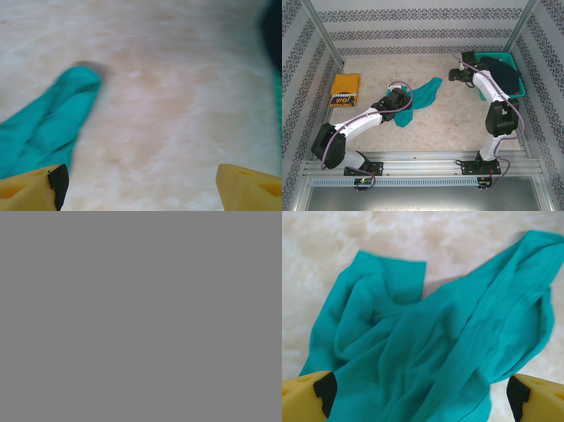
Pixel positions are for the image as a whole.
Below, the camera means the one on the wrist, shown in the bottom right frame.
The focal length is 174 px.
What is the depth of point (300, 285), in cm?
24.7
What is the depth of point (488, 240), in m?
0.305
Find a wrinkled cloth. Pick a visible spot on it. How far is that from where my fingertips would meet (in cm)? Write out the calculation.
Where the fingertips would meet: pixel (421, 381), depth: about 9.4 cm
Wrinkled cloth: pixel (427, 343), depth: about 16.9 cm
Ahead = object depth - fingertip depth = 16.9 - 9.4 = 7.5 cm
Right of the fingertips: about 0.7 cm
Down from the fingertips: about -0.9 cm
Total distance = sqrt(ahead^2 + right^2 + down^2) = sqrt(7.5^2 + 0.7^2 + (-0.9)^2) = 7.6 cm
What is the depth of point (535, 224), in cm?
32.9
